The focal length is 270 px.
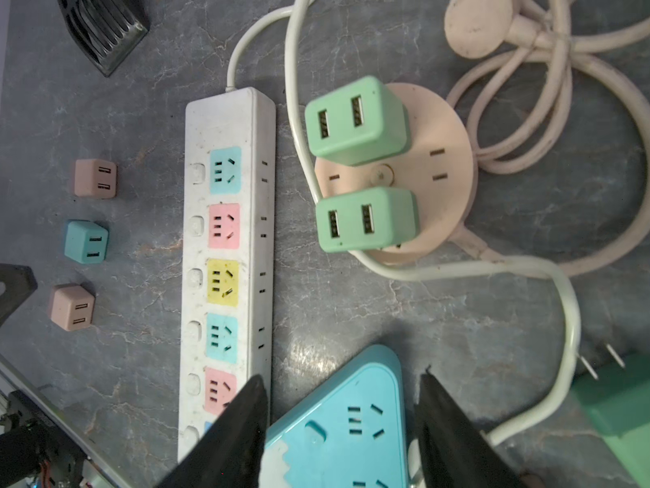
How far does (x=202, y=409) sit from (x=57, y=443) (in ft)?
1.018

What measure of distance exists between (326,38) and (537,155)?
0.580 ft

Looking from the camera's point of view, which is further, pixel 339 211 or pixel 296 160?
pixel 296 160

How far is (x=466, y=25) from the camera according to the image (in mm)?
151

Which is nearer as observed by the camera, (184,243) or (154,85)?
(184,243)

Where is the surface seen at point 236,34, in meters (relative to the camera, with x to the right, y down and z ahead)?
(-0.084, -0.187, 0.262)

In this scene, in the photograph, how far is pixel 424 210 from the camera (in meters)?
0.153

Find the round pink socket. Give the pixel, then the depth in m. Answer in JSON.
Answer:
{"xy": [449, 202], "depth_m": 0.146}

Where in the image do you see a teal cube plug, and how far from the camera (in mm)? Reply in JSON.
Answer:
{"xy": [86, 241], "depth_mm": 332}

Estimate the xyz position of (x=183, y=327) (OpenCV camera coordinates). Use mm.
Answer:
(-125, 68, 249)

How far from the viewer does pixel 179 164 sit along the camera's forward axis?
0.296 m

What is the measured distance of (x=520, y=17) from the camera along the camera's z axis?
0.459ft

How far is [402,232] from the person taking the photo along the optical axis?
0.127 meters

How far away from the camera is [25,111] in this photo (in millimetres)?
451

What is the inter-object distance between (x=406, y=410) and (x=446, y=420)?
0.136 metres

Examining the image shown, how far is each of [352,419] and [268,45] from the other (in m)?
0.288

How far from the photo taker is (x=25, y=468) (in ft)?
1.237

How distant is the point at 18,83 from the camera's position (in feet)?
1.517

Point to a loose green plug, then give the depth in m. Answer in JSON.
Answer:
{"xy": [643, 406], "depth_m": 0.121}

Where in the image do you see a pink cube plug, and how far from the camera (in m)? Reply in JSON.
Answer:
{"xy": [94, 177], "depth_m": 0.323}

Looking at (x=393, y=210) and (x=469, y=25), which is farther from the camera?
(x=469, y=25)
